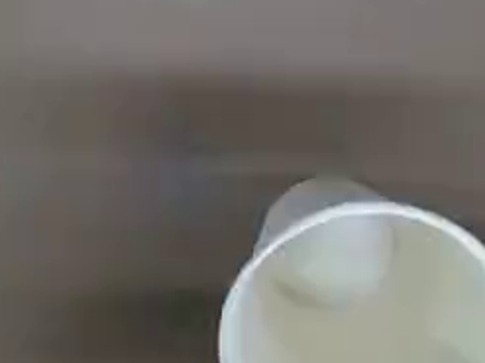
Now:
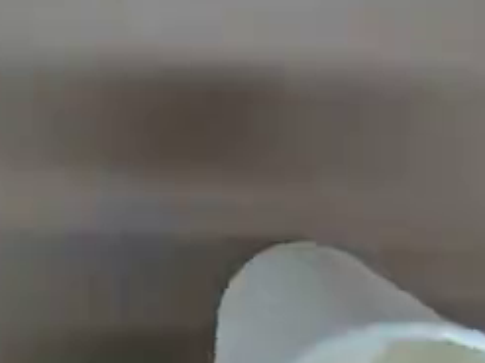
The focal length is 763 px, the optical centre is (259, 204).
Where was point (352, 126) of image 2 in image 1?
[359, 82]
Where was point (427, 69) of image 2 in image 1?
[418, 35]
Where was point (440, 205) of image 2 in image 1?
[433, 145]
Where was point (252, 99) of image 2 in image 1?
[278, 62]
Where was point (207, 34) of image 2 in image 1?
[241, 12]
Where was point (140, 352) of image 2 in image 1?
[194, 270]
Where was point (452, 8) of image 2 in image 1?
out of view
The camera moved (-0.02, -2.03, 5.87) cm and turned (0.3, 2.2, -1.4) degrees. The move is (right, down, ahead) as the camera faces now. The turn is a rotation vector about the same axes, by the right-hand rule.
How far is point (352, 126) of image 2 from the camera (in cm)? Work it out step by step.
Same point in image 1: (359, 82)
Lens distortion: small
With the camera's turn undone = (359, 82) rotated by (-0.3, -2.2, 1.4) degrees = (332, 89)
Parallax in y = 89 - 126 = -37 px
Pixels from centre = 89 - 204 = -115 px
Depth = (focal length · move down - pixels from centre · move ahead) / parallax = (763 · (-2.03) - (-115) · 5.87) / (-37) = (-1548.89 - (-675.05)) / (-37) = -873.84 / (-37) = 23.6 cm
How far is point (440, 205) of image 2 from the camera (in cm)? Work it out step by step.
Same point in image 1: (433, 145)
Lens distortion: small
With the camera's turn undone = (433, 145) rotated by (-0.3, -2.2, 1.4) degrees = (404, 153)
Parallax in y = 153 - 205 = -52 px
Pixels from centre = 153 - 204 = -51 px
Depth = (focal length · move down - pixels from centre · move ahead) / parallax = (763 · (-2.03) - (-51) · 5.87) / (-52) = (-1548.89 - (-299.37)) / (-52) = -1249.52 / (-52) = 24.0 cm
